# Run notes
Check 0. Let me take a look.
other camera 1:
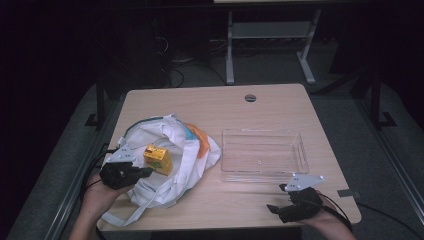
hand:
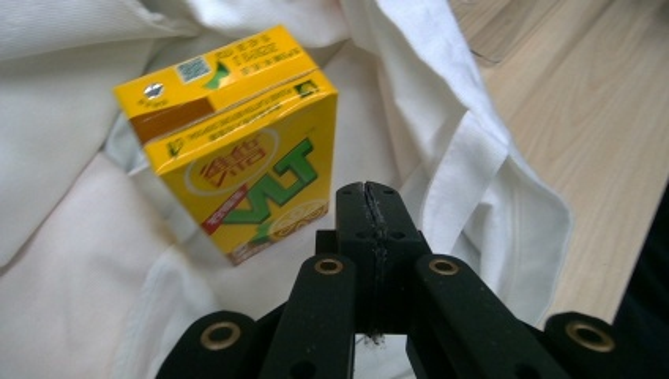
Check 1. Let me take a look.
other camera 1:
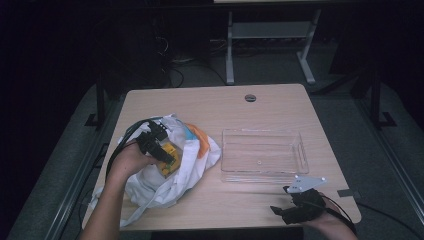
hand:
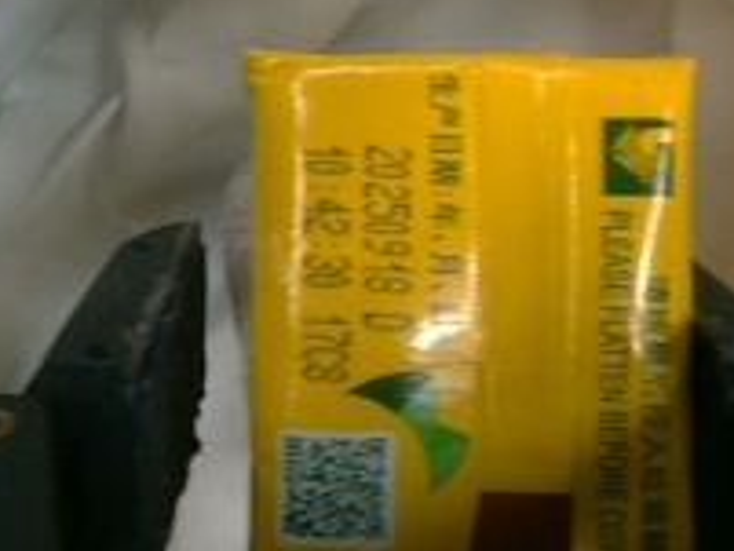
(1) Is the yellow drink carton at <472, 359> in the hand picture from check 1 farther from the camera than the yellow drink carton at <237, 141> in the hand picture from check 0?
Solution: No.
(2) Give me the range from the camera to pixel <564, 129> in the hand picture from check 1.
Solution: 0.07 m.
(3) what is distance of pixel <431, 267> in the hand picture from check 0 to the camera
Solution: 0.07 m.
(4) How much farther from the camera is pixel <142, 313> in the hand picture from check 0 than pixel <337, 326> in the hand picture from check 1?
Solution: 0.08 m.
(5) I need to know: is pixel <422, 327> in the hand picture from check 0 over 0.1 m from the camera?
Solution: No.
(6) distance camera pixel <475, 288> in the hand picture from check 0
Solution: 0.07 m.
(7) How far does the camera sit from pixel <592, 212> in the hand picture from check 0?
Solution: 0.22 m.
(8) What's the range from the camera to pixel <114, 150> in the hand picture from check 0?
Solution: 0.19 m.
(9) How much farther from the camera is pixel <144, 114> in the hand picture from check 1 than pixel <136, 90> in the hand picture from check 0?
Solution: 0.04 m.
